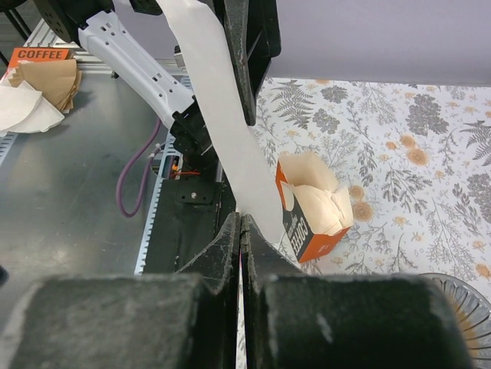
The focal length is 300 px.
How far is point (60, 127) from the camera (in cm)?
66.8
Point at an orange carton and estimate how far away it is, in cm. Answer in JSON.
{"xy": [317, 215], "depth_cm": 43.9}
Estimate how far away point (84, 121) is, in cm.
67.4
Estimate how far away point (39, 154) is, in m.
0.632
